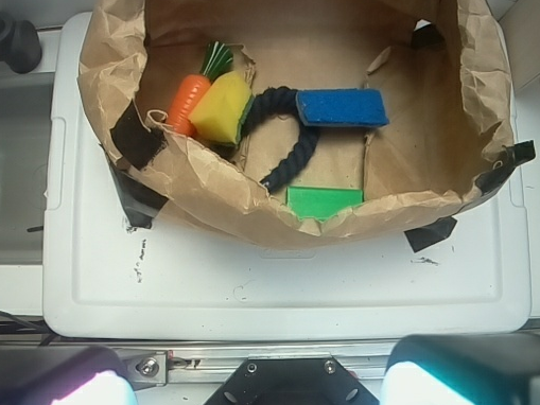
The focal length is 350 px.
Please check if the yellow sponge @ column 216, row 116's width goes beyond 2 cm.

Yep.

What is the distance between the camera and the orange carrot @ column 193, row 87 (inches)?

10.8 in.

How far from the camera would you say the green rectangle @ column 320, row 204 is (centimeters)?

28.1 cm.

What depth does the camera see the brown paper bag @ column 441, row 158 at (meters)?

0.282 m.

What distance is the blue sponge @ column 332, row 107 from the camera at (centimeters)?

26.6 cm.

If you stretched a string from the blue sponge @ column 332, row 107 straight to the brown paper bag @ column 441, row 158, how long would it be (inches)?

4.1 in.

